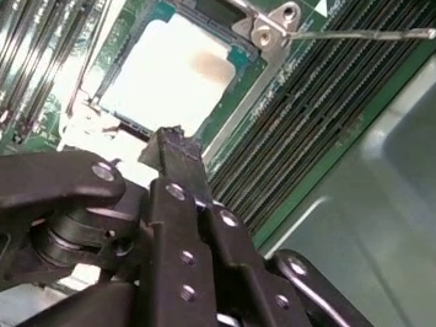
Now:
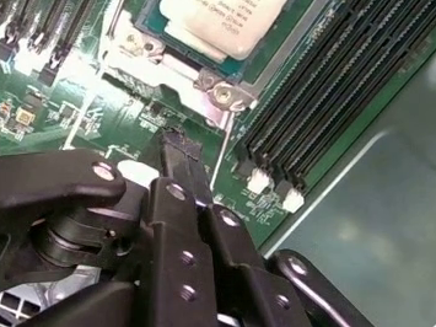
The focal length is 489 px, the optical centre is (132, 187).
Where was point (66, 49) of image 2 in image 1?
[29, 126]
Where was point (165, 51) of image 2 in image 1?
[119, 127]
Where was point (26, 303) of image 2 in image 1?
out of view
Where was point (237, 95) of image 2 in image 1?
hidden
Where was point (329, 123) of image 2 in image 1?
[274, 188]
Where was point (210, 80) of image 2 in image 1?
hidden
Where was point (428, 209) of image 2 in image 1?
[350, 281]
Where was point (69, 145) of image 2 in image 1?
hidden
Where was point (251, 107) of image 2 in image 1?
hidden
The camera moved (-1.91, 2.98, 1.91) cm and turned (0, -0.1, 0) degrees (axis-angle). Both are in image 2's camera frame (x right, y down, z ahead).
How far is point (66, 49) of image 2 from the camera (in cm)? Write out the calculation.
Same point in image 1: (29, 126)
Lens distortion: small
Corrected for the turn = (29, 126) rotated by (0, 0.1, 0) degrees = (30, 126)
Disparity in y = 126 − 49 = 77 px
Pixels from centre = 126 − 187 = -61 px
Depth = (focal length × move down − pixels from centre × move ahead) / disparity = (489 × 2.98 − (-61) × 1.91) / 77 = (1457.22 − (-116.51)) / 77 = 1573.73 / 77 = 20.4 cm
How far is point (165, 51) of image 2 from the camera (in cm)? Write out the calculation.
Same point in image 1: (119, 127)
Lens distortion: small
Corrected for the turn = (119, 127) rotated by (0, 0.1, 0) degrees = (120, 127)
Disparity in y = 127 − 51 = 76 px
Pixels from centre = 127 − 187 = -60 px
Depth = (focal length × move down − pixels from centre × move ahead) / disparity = (489 × 2.98 − (-60) × 1.91) / 76 = (1457.22 − (-114.6)) / 76 = 1571.82 / 76 = 20.7 cm
